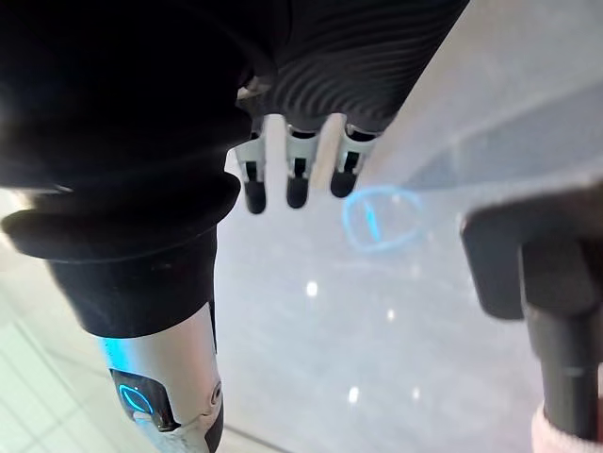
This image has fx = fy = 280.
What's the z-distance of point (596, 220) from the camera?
15.5 centimetres

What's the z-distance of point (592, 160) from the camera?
14.7 centimetres

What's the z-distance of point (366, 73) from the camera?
7.4 centimetres

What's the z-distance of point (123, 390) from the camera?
8.3 centimetres

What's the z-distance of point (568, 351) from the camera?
15.4 centimetres

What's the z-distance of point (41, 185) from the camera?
4.6 centimetres

